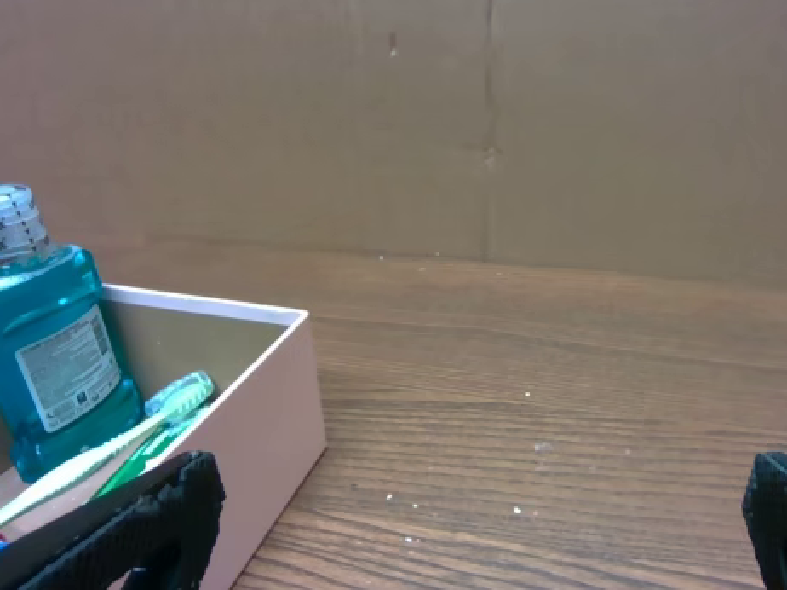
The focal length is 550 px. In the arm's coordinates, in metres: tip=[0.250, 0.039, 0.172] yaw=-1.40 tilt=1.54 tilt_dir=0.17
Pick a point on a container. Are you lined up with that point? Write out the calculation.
Container: at (268, 410)
Going straight down, the gripper lands: below the picture
Error right in the picture: about -0.108 m
Error up in the picture: about 0.158 m
Picture right, in the arm's axes = (cos(yaw), sin(yaw)) = (cos(-1.40), sin(-1.40)) = (0.170, -0.985)
Picture up, in the arm's axes = (-sin(yaw), cos(yaw)) = (0.985, 0.170)
Move = error right * picture right + error up * picture up = -0.108 * (0.170, -0.985) + 0.158 * (0.985, 0.170) = (0.137, 0.133) m
Goal = tip + move = (0.250, 0.039) + (0.137, 0.133) = (0.387, 0.172) m
Distance to move = sqrt(0.137^2 + 0.133^2) = 0.191 m
Lined up (within 0.02 m)? 0.191 >= 0.02, so no
